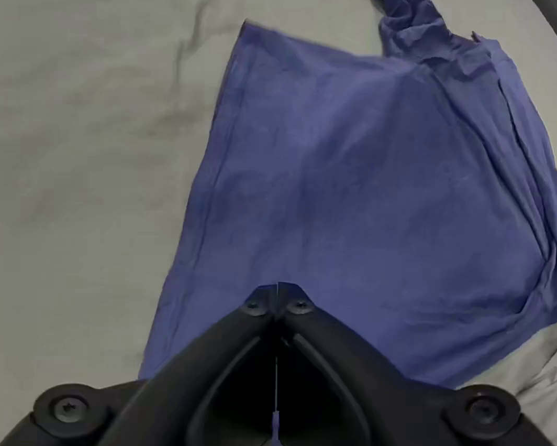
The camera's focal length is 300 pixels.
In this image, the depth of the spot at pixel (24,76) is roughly 19.2 cm.
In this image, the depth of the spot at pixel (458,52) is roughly 31.6 cm.
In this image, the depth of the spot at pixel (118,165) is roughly 20.4 cm.
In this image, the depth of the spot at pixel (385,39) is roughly 29.3 cm.
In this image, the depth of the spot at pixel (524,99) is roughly 33.9 cm.
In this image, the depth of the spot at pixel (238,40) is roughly 24.3 cm.
